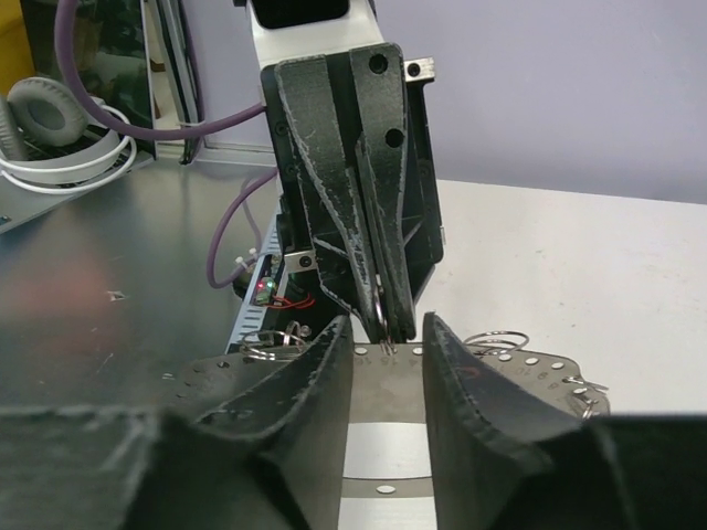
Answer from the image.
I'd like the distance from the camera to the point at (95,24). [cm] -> 70.6 cm
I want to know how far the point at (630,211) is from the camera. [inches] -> 28.5 in
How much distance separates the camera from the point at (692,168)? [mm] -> 759 mm
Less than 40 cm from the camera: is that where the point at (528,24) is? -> No
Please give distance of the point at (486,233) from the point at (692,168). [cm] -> 40.6 cm
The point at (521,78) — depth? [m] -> 0.693 m
